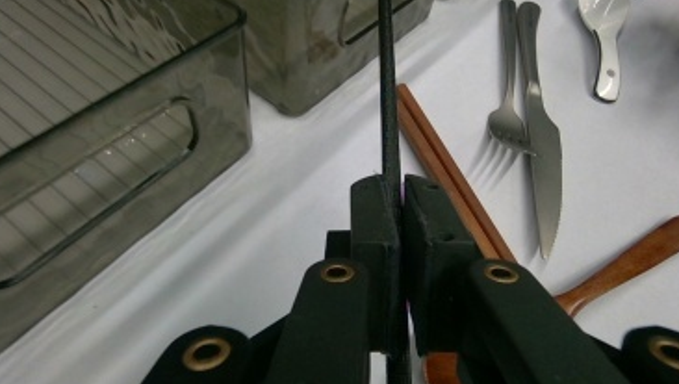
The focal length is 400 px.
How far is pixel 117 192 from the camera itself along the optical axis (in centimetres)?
19.1

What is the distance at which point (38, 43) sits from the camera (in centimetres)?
23.3

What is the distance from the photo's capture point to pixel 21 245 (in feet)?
0.569

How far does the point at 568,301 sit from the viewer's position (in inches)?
7.18

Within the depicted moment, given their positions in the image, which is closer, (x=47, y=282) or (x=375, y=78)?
(x=47, y=282)

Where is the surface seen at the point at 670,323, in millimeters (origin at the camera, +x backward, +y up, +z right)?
(-193, -66, 165)

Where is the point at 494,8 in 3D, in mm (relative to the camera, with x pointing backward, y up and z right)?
(-317, 150, 126)

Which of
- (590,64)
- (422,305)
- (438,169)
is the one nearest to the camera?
(422,305)

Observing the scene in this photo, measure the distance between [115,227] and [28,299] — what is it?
0.036 metres

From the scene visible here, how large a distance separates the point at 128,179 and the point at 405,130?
14.5cm

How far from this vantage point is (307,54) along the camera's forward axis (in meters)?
0.194

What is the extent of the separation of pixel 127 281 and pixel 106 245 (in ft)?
0.062

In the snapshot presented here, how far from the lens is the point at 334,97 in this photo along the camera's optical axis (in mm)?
243

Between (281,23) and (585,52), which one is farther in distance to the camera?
(585,52)

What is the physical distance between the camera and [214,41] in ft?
0.469

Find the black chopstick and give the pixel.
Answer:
[388,73]

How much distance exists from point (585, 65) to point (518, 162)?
12.6 centimetres

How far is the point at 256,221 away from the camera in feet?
0.640
